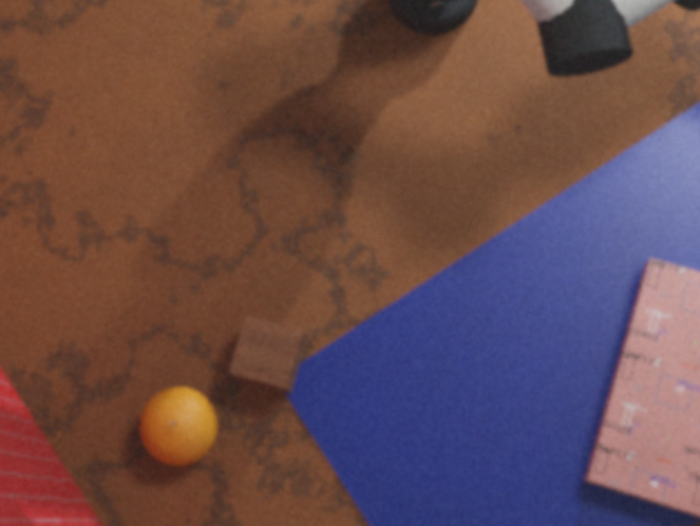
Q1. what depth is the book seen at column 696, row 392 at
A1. 4.1 feet

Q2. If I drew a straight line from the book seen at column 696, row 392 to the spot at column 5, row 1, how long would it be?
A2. 2.2 feet

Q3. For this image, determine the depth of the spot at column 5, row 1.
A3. 4.5 feet

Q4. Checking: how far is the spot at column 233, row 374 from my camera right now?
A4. 4.2 feet

